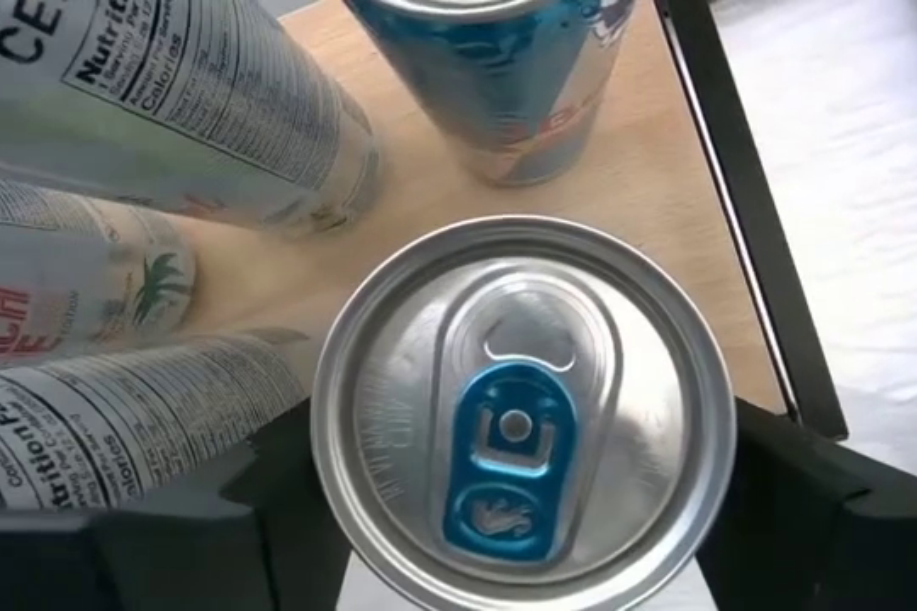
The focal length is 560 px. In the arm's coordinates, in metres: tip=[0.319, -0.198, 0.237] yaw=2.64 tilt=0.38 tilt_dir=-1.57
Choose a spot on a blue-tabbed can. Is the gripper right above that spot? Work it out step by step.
Blue-tabbed can: pixel (525, 426)
Going straight down, the gripper lands at: (526, 399)
Gap right in the image: about 0.003 m
Gap up in the image: about 0.003 m
Image right, in the arm's axes = (cos(yaw), sin(yaw)) = (cos(2.64), sin(2.64)) = (-0.877, 0.481)
Image up, in the arm's axes = (-sin(yaw), cos(yaw)) = (-0.481, -0.877)
Move = gap right * image right + gap up * image up = 0.003 * (-0.877, 0.481) + 0.003 * (-0.481, -0.877) = (-0.004, -0.001) m
Goal = tip + move = (0.319, -0.198) + (-0.004, -0.001) = (0.315, -0.199) m
Length of the move = sqrt((-0.004)^2 + (-0.001)^2) = 0.004 m
Lined up (within 0.02 m)? 0.004 < 0.02, so yes
